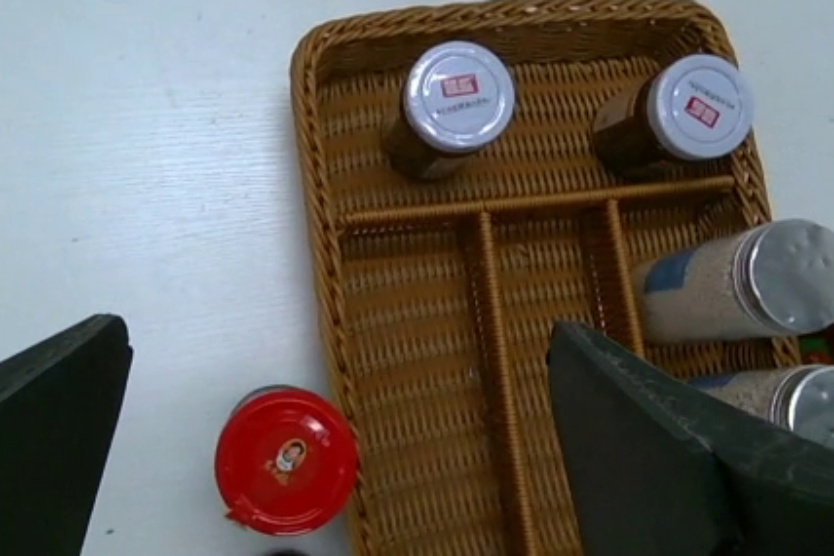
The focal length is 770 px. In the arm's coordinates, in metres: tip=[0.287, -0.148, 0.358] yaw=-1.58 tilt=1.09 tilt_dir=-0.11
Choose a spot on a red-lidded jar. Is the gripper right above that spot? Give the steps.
Red-lidded jar: pixel (287, 449)
Where the gripper would land: (256, 383)
Offset right in the image ≈ 0.009 m
Offset up in the image ≈ -0.033 m
Image right, in the arm's axes = (cos(yaw), sin(yaw)) = (cos(-1.58), sin(-1.58)) = (-0.009, -1.000)
Image up, in the arm's axes = (-sin(yaw), cos(yaw)) = (1.000, -0.009)
Move = offset right × image right + offset up × image up = 0.009 × (-0.009, -1.000) + (-0.033) × (1.000, -0.009) = (-0.033, -0.009) m
Goal = tip + move = (0.287, -0.148) + (-0.033, -0.009) = (0.254, -0.157) m
Length of the move = √((-0.033)² + (-0.009)²) = 0.034 m
Lined up (within 0.02 m)? 0.034 ≥ 0.02, so no
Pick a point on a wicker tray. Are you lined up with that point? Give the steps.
Wicker tray: pixel (447, 278)
Where the gripper would land: (256, 383)
Offset right in the image ≈ 0.123 m
Offset up in the image ≈ 0.069 m
Image right, in the arm's axes = (cos(yaw), sin(yaw)) = (cos(-1.58), sin(-1.58)) = (-0.009, -1.000)
Image up, in the arm's axes = (-sin(yaw), cos(yaw)) = (1.000, -0.009)
Move = offset right × image right + offset up × image up = 0.123 × (-0.009, -1.000) + 0.069 × (1.000, -0.009) = (0.068, -0.124) m
Goal = tip + move = (0.287, -0.148) + (0.068, -0.124) = (0.355, -0.272) m
Length of the move = √(0.068² + (-0.124)²) = 0.141 m
Lined up (within 0.02 m)? 0.141 ≥ 0.02, so no
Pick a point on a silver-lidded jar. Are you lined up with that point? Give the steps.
Silver-lidded jar: pixel (829, 404)
Where the gripper would land: (256, 383)
Offset right in the image ≈ 0.268 m
Offset up in the image ≈ -0.014 m
Image right, in the arm's axes = (cos(yaw), sin(yaw)) = (cos(-1.58), sin(-1.58)) = (-0.009, -1.000)
Image up, in the arm's axes = (-sin(yaw), cos(yaw)) = (1.000, -0.009)
Move = offset right × image right + offset up × image up = 0.268 × (-0.009, -1.000) + (-0.014) × (1.000, -0.009) = (-0.016, -0.268) m
Goal = tip + move = (0.287, -0.148) + (-0.016, -0.268) = (0.271, -0.416) m
Length of the move = √((-0.016)² + (-0.268)²) = 0.268 m
Lined up (within 0.02 m)? 0.268 ≥ 0.02, so no
